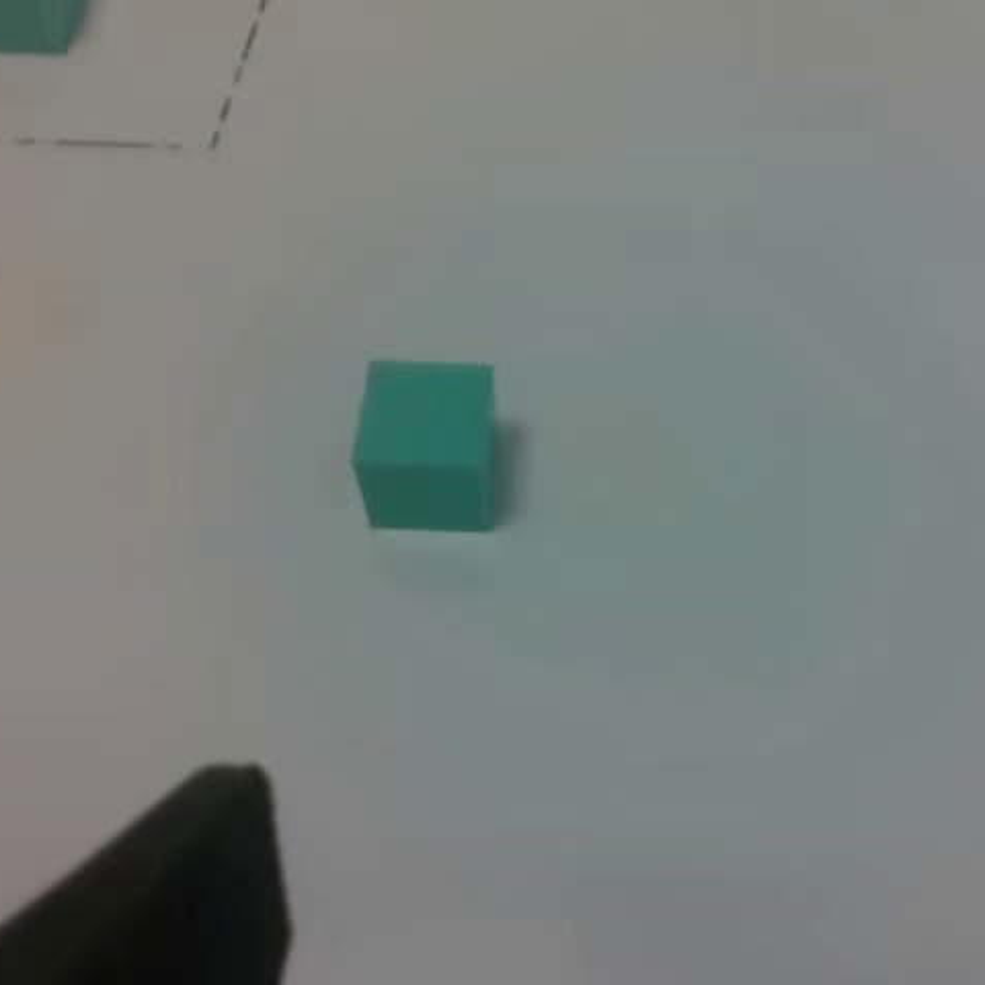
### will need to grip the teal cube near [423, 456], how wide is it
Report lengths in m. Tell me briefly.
The teal cube near [423, 456] is roughly 0.041 m across.

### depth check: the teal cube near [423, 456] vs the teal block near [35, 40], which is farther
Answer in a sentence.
Depth comparison of the teal cube near [423, 456] and the teal block near [35, 40]: the farther is the teal block.

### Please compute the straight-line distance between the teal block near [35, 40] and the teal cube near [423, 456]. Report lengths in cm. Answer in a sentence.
Going straight from the teal block near [35, 40] to the teal cube near [423, 456] covers 29.8 cm.

